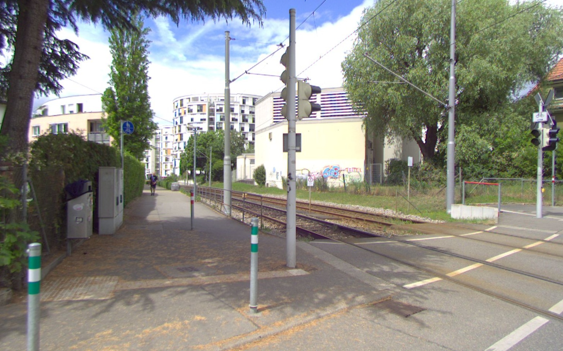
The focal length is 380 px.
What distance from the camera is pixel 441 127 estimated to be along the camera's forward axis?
35697 millimetres

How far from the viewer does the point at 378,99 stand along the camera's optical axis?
103 feet

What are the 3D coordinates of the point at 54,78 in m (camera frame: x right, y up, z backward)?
(-4.79, 1.98, -7.92)

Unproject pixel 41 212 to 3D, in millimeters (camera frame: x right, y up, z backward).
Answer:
(-3198, -471, -4977)

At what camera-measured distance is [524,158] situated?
2631 centimetres

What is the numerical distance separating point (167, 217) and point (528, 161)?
24540 millimetres

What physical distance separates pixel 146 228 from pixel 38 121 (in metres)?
48.5

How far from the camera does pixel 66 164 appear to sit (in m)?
5.76

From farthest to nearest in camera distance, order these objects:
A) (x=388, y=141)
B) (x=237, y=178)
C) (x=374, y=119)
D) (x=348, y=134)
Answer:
(x=237, y=178) > (x=348, y=134) > (x=388, y=141) > (x=374, y=119)

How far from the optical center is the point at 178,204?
17.1m

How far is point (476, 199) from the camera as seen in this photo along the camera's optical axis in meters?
18.6

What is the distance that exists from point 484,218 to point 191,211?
1013cm

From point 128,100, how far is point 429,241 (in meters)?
36.9

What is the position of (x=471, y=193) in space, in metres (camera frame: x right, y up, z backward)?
(9.62, -0.88, -19.76)

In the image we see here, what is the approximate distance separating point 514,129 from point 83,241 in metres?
28.4

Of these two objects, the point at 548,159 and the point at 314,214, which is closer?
the point at 314,214

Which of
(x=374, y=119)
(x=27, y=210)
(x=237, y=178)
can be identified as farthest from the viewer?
(x=237, y=178)

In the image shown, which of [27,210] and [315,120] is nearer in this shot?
[27,210]

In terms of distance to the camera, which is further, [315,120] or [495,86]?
[315,120]

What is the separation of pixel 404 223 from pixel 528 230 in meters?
3.24

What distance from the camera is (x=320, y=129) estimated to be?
4001cm

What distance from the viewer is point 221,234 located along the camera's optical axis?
870cm

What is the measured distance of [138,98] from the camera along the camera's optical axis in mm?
40307
